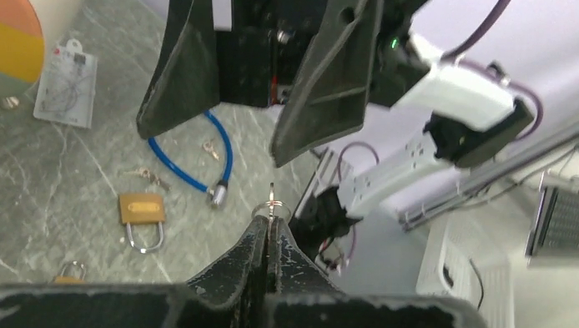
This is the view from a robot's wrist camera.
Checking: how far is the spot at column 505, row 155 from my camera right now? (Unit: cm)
The spot at column 505, row 155 sits about 81.3 centimetres away.
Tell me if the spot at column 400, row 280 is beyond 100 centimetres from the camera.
no
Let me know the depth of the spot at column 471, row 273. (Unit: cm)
Its depth is about 103.5 centimetres.
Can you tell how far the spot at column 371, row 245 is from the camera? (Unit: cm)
The spot at column 371, row 245 sits about 87.1 centimetres away.
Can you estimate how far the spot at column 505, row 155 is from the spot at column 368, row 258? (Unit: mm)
About 388 millimetres, straight-line.
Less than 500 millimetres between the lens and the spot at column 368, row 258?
no
